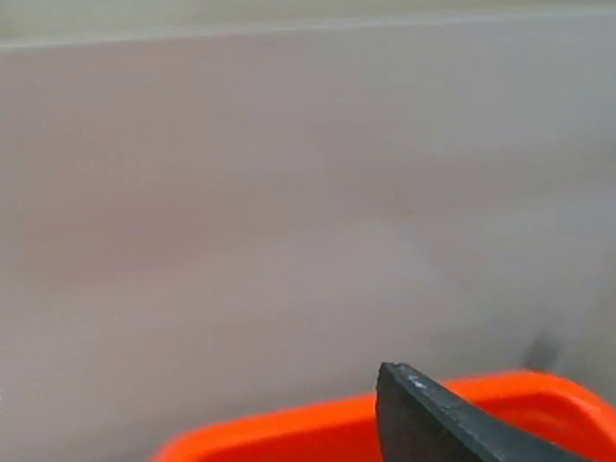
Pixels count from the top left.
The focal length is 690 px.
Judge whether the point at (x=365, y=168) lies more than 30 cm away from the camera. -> Yes.
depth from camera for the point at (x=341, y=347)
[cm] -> Looks like 72.6 cm.
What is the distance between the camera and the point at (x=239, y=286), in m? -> I'd estimate 0.607 m.
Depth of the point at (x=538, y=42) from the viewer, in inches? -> It's roughly 23.5 in from the lens.
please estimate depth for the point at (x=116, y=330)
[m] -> About 0.573 m from the camera.
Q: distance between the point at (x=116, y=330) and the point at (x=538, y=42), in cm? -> Estimated: 42.0 cm.
